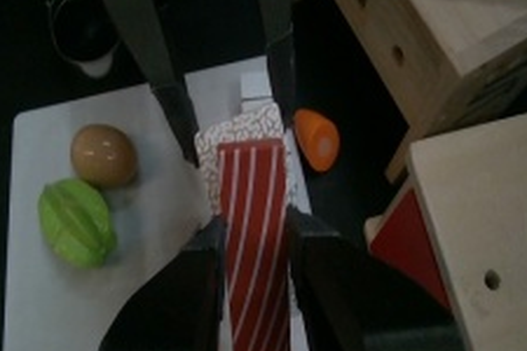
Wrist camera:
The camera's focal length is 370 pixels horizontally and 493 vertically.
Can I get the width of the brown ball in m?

0.054 m

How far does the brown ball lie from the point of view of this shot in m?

0.317 m

